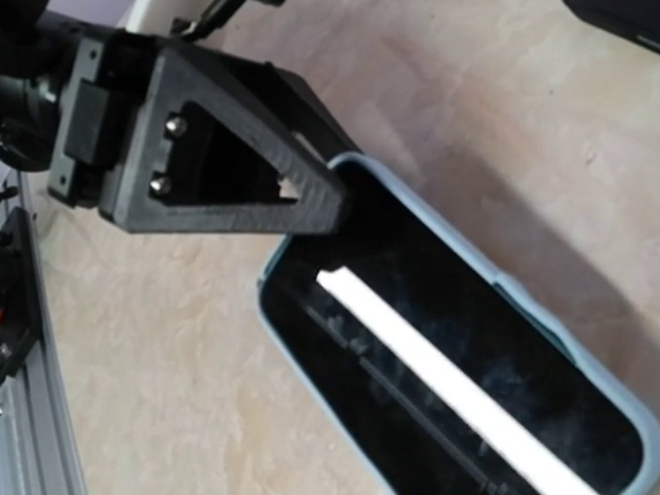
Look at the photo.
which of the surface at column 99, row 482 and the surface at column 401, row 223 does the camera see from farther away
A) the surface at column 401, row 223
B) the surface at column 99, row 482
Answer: B
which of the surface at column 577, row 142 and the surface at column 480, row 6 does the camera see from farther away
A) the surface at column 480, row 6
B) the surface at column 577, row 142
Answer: A
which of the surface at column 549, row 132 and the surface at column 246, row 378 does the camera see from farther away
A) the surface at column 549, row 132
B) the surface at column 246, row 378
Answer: B
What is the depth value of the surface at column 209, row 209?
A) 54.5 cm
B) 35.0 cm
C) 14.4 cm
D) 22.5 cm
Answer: D
